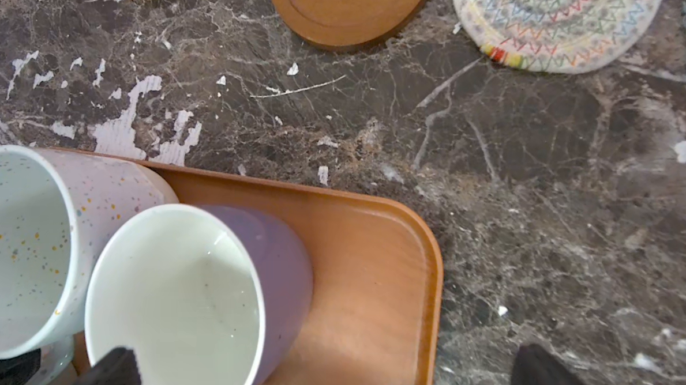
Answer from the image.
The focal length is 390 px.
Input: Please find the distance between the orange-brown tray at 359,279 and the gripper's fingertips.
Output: Roughly 13.6 centimeters.
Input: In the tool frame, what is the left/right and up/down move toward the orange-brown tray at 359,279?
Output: Right: 2.4 centimeters, down: 7.9 centimeters.
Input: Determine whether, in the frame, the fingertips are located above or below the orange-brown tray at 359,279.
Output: Below.
